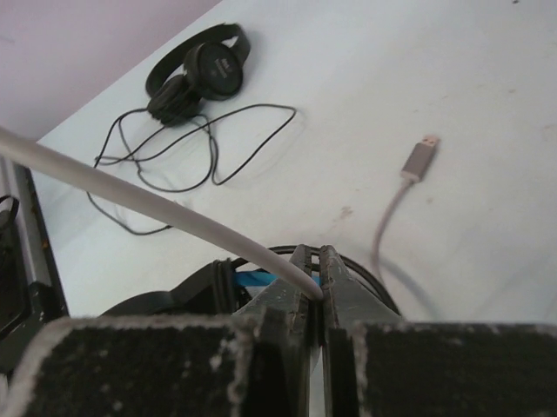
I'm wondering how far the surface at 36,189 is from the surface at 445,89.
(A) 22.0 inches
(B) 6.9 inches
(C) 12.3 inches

(A)

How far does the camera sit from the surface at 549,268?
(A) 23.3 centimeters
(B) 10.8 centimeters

(A)

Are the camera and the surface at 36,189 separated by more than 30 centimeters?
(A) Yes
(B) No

(A)

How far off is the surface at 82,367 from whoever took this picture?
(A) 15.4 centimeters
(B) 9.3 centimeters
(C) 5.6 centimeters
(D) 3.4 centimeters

(D)

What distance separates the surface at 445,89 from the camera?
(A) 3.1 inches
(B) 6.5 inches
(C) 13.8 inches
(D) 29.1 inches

(C)

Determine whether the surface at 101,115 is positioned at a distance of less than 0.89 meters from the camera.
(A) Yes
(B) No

(A)

